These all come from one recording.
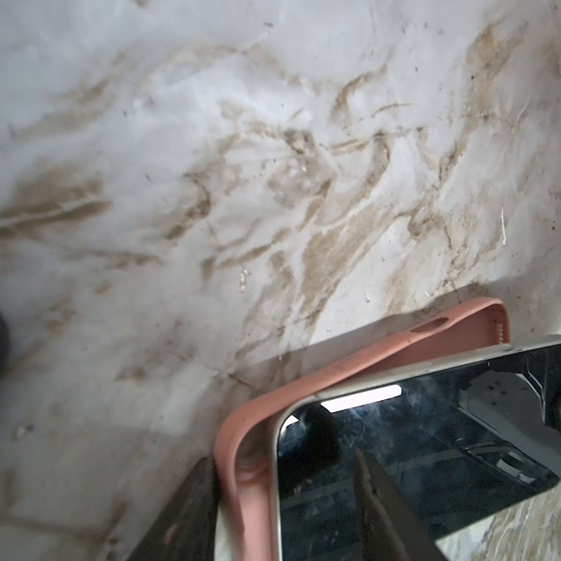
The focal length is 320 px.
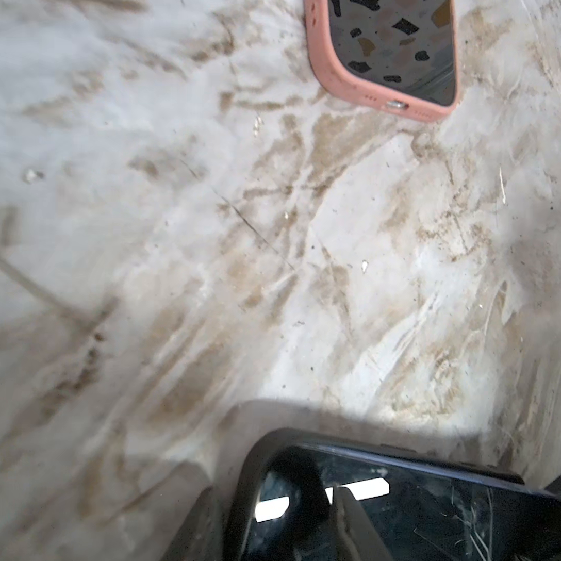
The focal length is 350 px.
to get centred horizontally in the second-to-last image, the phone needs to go left.
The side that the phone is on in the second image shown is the right.
